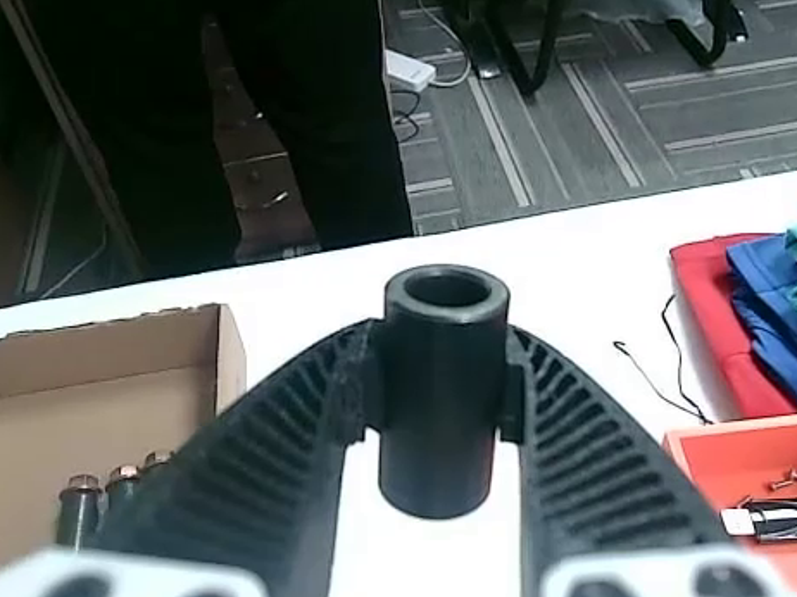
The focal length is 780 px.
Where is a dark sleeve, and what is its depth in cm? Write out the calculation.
Pixel: (445, 408)
Edge pixels: (384, 388), (505, 396)
Span in the image = √((505 - 384)² + (396 - 388)²) = 121 px
Actual span ≈ 2.2 cm
Depth = focal length × actual span / span in the image = 780 × 2.2 / 121 = 14.2 cm
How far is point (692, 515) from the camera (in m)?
0.092
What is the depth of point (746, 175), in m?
1.501
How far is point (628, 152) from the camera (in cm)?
155.6
